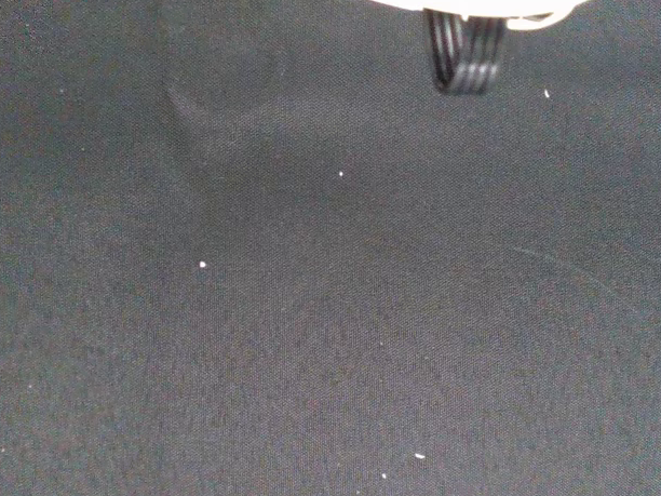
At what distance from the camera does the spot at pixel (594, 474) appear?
about 9.3 inches
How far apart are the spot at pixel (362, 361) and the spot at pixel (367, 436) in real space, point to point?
about 1.0 inches
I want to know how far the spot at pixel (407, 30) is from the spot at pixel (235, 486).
about 6.5 inches
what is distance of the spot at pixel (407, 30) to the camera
about 8.5 inches
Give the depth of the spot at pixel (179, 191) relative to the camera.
about 8.6 inches
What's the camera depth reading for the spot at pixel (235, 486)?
about 9.1 inches
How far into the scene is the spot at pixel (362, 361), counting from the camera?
about 9.0 inches
